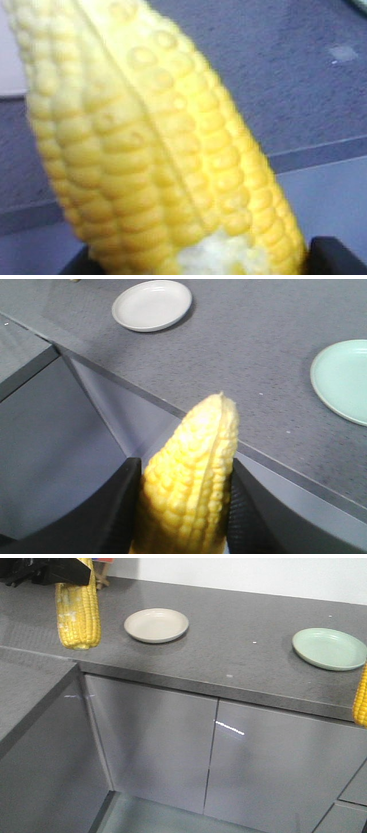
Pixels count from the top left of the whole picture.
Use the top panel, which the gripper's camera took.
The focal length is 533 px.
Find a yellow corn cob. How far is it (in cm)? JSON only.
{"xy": [145, 186], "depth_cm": 9.3}
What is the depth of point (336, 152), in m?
0.59
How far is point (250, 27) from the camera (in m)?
0.66
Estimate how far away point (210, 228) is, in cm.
9.6
